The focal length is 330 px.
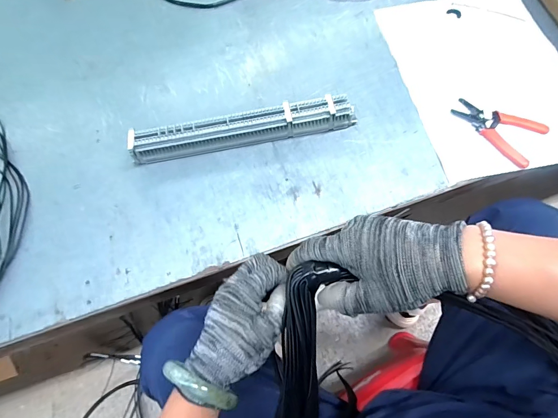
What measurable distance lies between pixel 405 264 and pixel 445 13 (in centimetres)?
70.7

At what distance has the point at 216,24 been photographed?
0.74m

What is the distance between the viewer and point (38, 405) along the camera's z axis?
0.83m

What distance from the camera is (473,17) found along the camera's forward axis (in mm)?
702

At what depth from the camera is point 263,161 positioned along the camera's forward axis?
0.58m

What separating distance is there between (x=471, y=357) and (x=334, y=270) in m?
0.30

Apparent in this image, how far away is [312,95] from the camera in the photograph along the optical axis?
62.9 cm

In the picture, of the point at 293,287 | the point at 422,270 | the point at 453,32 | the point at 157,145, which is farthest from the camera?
the point at 453,32

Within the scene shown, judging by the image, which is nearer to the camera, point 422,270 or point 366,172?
point 422,270

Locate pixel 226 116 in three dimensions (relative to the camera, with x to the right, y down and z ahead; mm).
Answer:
(-87, -154, 556)

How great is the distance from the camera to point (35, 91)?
27.31 inches

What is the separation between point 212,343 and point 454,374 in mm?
347

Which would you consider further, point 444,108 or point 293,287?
point 444,108

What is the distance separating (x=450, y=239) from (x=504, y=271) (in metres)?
0.04

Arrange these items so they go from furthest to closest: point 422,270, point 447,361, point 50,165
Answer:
1. point 50,165
2. point 447,361
3. point 422,270

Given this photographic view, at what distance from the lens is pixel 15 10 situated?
2.753ft

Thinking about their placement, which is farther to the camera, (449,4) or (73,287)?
(449,4)

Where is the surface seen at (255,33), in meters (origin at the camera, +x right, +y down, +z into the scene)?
(-0.051, -0.378, 0.718)

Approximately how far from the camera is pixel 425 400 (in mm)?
394

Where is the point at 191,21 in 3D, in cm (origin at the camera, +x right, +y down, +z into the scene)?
(-19.6, -42.2, 74.8)

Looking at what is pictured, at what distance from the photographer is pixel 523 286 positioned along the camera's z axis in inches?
8.73

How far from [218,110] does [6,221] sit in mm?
403

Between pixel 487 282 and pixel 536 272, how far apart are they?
0.094ft
